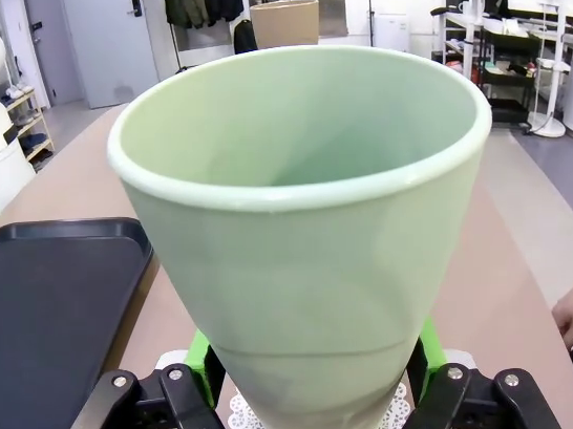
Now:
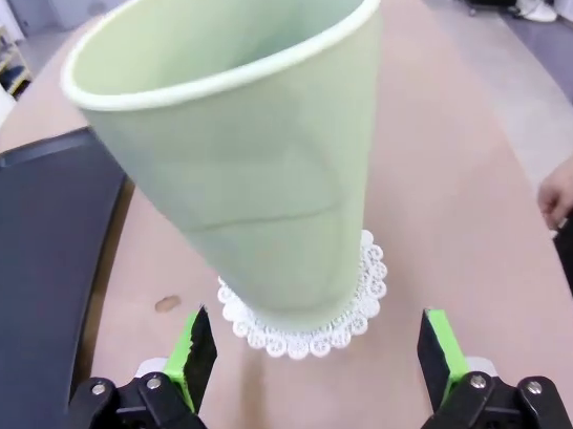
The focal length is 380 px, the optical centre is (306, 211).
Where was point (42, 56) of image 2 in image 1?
[66, 128]
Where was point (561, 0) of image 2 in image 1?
[570, 113]
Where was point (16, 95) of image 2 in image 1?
[34, 164]
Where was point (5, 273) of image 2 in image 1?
[4, 348]
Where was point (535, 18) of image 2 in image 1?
[545, 133]
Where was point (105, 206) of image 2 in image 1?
[117, 305]
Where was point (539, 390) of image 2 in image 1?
on the gripper
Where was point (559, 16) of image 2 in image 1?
[568, 129]
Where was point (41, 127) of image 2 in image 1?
[58, 206]
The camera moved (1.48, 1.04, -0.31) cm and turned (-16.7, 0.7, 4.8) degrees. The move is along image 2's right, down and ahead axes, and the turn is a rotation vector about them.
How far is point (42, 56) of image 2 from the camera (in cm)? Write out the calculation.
In image 1: (66, 128)
Lens distortion: too large to triangulate
Depth by eye ~ 295.4 cm
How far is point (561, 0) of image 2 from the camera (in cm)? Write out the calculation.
In image 1: (570, 113)
Lens distortion: too large to triangulate
Depth by eye ~ 192.8 cm
